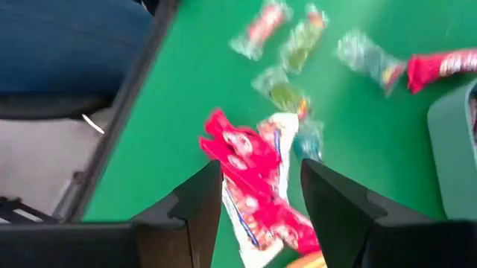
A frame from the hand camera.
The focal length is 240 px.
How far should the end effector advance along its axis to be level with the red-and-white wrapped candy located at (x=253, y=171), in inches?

Approx. 4.1 in.

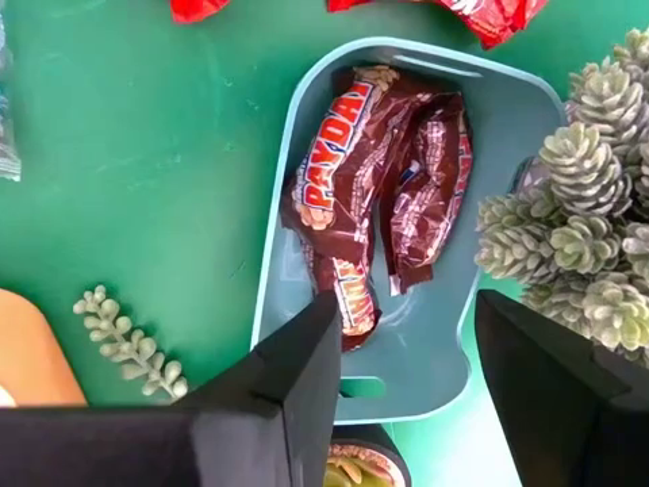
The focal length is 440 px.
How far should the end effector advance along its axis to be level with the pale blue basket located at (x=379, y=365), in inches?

Approx. 3.6 in.

